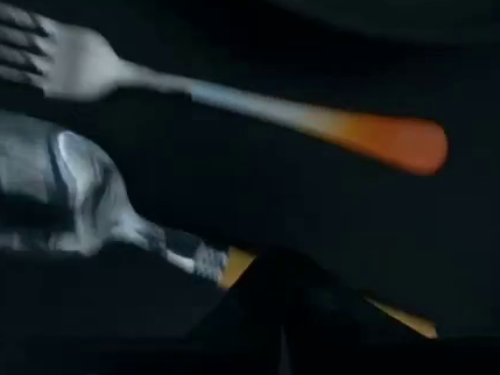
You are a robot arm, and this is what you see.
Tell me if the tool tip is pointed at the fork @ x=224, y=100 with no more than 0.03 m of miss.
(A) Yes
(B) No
(B) No
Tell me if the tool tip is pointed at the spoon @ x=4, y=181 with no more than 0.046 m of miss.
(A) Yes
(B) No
(B) No
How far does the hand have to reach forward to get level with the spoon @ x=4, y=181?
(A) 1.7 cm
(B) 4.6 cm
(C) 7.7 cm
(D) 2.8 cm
(A) 1.7 cm
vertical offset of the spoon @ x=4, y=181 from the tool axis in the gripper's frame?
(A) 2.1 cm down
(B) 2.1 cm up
(B) 2.1 cm up
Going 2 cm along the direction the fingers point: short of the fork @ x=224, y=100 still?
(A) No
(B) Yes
(B) Yes
